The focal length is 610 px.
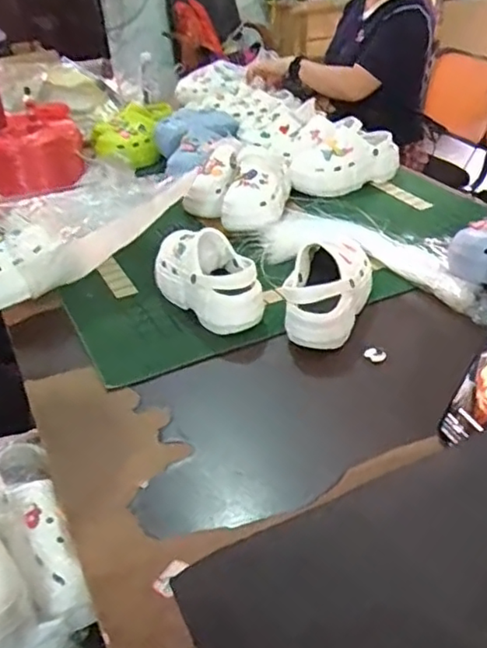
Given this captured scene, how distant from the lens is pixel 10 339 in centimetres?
98.6

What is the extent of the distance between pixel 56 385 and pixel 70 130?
0.836 metres

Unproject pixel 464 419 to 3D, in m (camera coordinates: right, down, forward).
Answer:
(0.257, 0.112, 0.705)

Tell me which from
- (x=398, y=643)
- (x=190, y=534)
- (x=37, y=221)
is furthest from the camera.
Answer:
(x=37, y=221)

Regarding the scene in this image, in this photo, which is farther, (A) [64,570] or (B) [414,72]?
(B) [414,72]

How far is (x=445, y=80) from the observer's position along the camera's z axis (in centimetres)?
215.7

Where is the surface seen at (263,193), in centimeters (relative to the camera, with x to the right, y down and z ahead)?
(3.9, -25.6, 120.1)

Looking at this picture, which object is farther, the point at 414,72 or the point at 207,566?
the point at 414,72

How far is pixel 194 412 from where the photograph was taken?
803 millimetres

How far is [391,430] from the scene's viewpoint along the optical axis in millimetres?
742

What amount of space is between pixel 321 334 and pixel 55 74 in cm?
122.0

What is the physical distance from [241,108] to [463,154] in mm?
761

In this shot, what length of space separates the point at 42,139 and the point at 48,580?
1.032 meters

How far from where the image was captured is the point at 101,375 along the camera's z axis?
2.765 feet

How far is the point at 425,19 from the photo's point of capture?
171.8 cm

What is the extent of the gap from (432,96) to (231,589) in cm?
210.0

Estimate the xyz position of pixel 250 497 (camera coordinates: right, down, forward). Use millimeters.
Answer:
(8, 194, 681)

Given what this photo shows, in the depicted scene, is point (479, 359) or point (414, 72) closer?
point (479, 359)

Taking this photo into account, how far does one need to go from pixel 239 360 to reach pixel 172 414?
150 millimetres

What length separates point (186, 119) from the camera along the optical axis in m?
1.480

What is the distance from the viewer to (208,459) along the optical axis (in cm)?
73.6

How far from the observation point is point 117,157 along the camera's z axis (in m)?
1.531

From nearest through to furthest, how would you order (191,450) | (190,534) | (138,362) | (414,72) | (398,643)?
(398,643) < (190,534) < (191,450) < (138,362) < (414,72)
